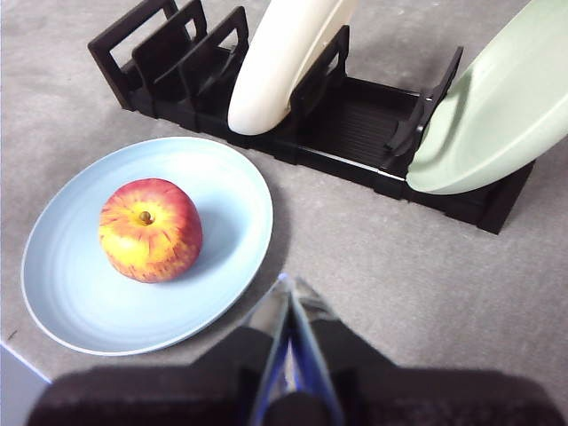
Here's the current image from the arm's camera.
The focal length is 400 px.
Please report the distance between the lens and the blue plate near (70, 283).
I'd estimate 320 millimetres.

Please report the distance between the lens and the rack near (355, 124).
I'd estimate 390 millimetres.

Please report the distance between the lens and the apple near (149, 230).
I'd estimate 268 millimetres.

